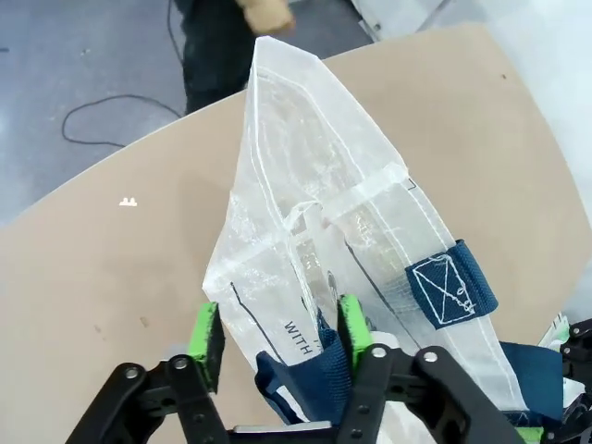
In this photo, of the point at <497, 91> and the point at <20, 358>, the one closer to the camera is the point at <20, 358>.
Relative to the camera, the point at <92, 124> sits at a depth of 1177mm.
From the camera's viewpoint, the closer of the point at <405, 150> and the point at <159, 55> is the point at <405, 150>.
